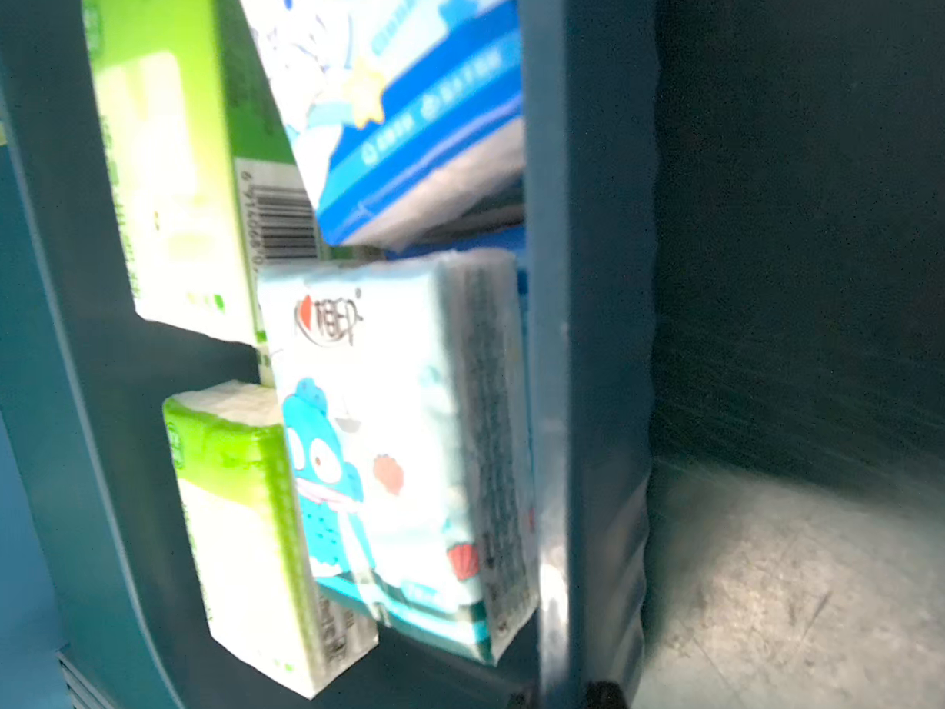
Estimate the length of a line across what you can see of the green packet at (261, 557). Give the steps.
Real size ≈ 8.3 cm
Endpoints: (190, 392), (319, 690)
Size in the image = √((319 - 190)² + (690 - 392)²) = 325 px
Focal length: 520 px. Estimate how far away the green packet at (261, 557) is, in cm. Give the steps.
Depth = focal length × real size / size in the image = 520 × 8.3 / 325 = 13.3 cm
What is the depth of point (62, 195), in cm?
13.3
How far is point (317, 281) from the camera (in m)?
0.097
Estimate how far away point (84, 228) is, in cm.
13.7
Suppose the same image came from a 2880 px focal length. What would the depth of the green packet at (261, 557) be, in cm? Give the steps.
Depth = focal length × real size / size in the image = 2880 × 8.3 / 325 = 73.6 cm
